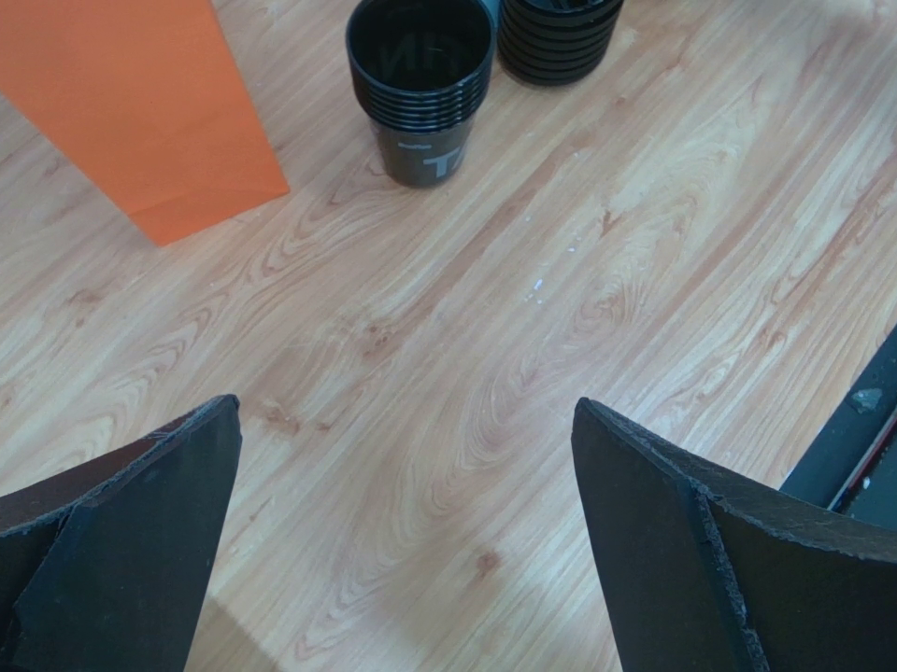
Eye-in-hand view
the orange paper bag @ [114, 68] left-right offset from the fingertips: Left by 15.4 cm.
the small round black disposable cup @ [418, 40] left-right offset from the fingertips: Right by 0.5 cm.
